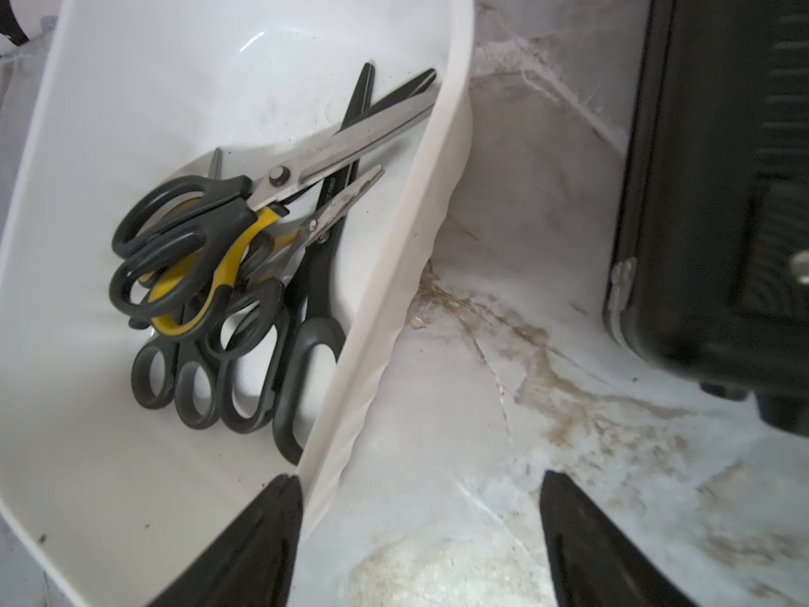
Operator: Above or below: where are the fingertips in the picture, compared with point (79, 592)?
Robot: The fingertips appear above point (79, 592) in the picture.
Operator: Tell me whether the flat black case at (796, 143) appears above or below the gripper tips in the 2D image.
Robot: The flat black case at (796, 143) appears above the gripper tips in the 2D image.
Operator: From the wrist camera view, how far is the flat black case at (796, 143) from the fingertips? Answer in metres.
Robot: Around 0.111 m, I'd say.
